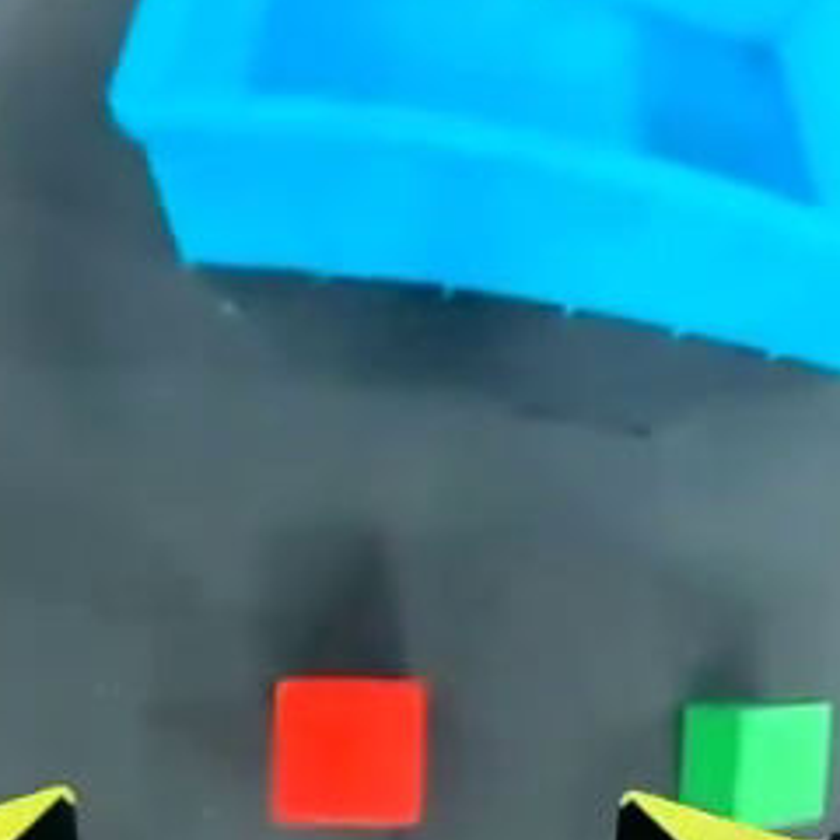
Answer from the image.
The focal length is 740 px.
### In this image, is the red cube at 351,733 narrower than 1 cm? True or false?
False.

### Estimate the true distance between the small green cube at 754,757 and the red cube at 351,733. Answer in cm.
9.6

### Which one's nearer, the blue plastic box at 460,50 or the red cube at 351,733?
red cube

